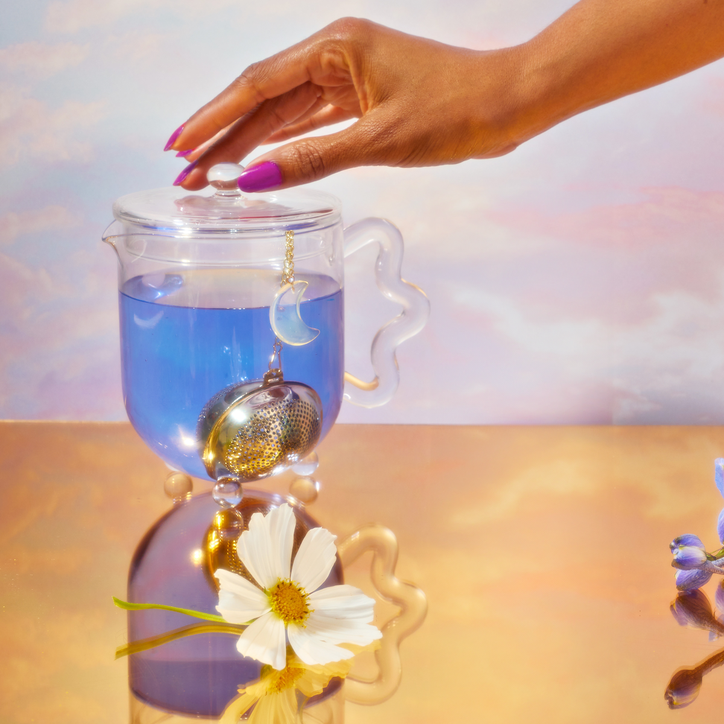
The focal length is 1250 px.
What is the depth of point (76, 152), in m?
0.701
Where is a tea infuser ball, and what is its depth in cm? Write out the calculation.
Position in the image: (258, 428)
Endpoints: (203, 461), (316, 393)
Size in the image = sqrt((316 - 203)^2 + (461 - 393)^2) = 132 px
Real size: about 5.7 cm
Distance from the camera = focal length * real size / size in the image = 1250 * 5.7 / 132 = 54.0 cm
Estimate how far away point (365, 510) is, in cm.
62.9
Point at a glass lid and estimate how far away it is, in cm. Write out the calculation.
Position in the image: (225, 207)
Endpoints: (113, 207), (339, 207)
Size in the image = 339 - 113 = 226 px
Real size: about 10.0 cm
Distance from the camera = focal length * real size / size in the image = 1250 * 10.0 / 226 = 55.3 cm
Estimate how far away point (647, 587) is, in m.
0.560
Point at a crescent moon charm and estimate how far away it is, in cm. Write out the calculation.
Position in the image: (291, 316)
Endpoints: (285, 283), (296, 346)
Size in the image = sqrt((296 - 285)^2 + (346 - 283)^2) = 64 px
Real size: about 2.7 cm
Distance from the camera = focal length * real size / size in the image = 1250 * 2.7 / 64 = 52.7 cm
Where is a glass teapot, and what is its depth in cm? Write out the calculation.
Position in the image: (245, 323)
Endpoints: (230, 502), (242, 169)
Size in the image = sqrt((242 - 230)^2 + (502 - 169)^2) = 333 px
Real size: about 14.8 cm
Distance from the camera = focal length * real size / size in the image = 1250 * 14.8 / 333 = 55.6 cm
